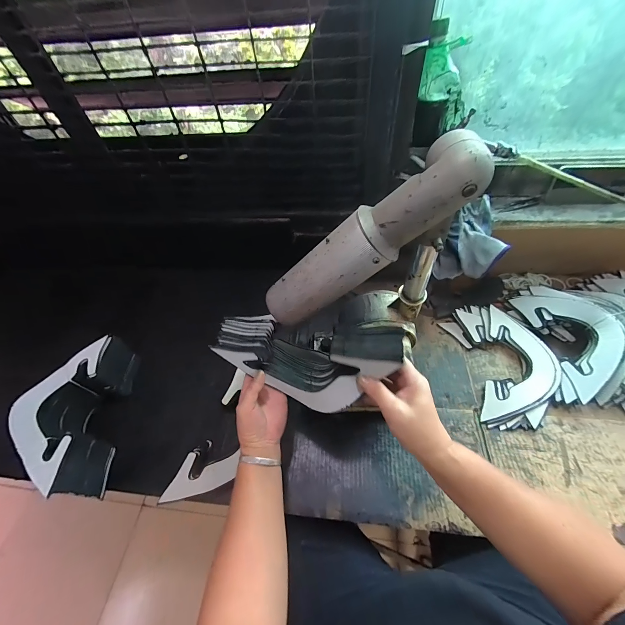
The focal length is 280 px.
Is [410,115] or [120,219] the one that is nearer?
[410,115]

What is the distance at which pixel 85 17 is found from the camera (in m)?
0.407

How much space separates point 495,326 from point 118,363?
81.2 centimetres

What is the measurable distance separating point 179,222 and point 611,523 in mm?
946

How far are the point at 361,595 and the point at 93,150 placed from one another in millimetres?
887

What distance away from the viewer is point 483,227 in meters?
0.556

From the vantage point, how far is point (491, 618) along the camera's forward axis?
320 millimetres

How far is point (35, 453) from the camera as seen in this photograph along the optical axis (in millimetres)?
463

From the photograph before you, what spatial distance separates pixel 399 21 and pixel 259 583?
0.713 m

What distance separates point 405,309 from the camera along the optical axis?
42.6 cm

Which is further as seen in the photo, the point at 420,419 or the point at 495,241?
the point at 495,241

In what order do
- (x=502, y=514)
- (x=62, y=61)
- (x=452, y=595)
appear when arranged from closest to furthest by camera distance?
1. (x=502, y=514)
2. (x=452, y=595)
3. (x=62, y=61)

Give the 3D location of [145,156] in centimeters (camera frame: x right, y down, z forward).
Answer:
(-34.1, -32.0, 57.0)

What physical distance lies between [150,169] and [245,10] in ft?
1.113

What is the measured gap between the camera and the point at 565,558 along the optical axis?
0.261 metres

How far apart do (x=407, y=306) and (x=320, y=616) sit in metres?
0.458

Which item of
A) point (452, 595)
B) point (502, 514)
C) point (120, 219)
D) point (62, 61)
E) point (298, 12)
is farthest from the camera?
point (120, 219)

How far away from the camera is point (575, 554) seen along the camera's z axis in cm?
26.1

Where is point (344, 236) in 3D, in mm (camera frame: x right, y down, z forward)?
(32, -76, 280)

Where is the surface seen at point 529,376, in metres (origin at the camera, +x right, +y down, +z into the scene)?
(0.429, 0.127, 0.552)

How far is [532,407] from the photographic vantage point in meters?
0.508

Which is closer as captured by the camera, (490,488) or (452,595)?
(490,488)

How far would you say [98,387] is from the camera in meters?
0.570
